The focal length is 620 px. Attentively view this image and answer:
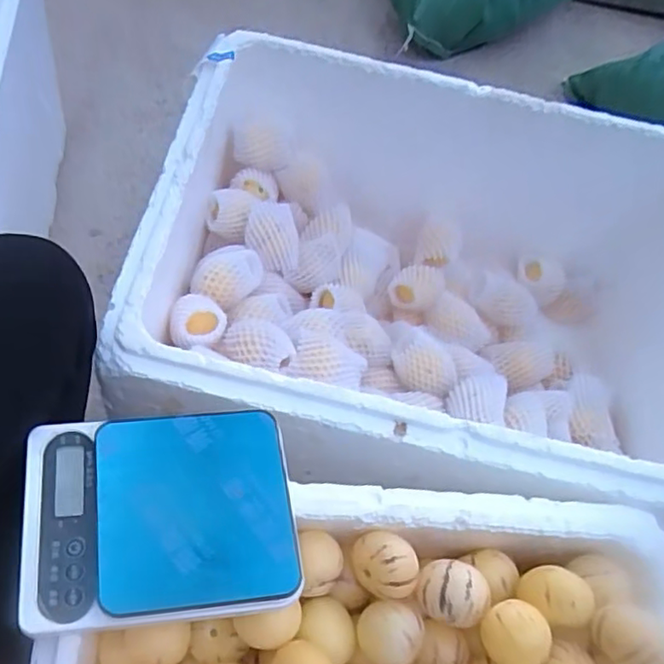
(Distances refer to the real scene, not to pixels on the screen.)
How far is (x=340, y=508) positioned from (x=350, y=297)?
1.229 ft

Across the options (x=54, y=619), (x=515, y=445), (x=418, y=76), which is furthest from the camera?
(x=418, y=76)

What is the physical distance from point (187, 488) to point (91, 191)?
729 mm

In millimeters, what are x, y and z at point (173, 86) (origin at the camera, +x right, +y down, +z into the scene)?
(-295, -446, 1129)

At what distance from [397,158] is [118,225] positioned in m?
0.430

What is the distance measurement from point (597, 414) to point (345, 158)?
431 millimetres

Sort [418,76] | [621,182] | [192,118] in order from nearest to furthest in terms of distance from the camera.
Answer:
[192,118]
[418,76]
[621,182]

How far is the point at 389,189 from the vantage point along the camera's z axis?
2.780 ft

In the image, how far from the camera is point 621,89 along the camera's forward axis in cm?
110.8

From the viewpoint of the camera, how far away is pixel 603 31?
145.9 cm

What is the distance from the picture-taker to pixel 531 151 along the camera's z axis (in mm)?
768

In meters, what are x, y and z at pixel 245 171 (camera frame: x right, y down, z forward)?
(-0.113, -0.199, 0.783)

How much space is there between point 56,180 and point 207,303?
48.7 centimetres

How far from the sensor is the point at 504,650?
42.0cm

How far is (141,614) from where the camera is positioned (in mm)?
344

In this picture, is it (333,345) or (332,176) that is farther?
(332,176)

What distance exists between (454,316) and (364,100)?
0.281m

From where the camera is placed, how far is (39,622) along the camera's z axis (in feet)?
1.107

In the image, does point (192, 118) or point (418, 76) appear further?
point (418, 76)

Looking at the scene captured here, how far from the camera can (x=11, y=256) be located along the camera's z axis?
1.344 feet

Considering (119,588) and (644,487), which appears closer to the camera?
(119,588)

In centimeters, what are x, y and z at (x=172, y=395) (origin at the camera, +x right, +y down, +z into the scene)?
(-12.9, 5.2, 48.3)

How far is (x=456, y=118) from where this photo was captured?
2.423ft
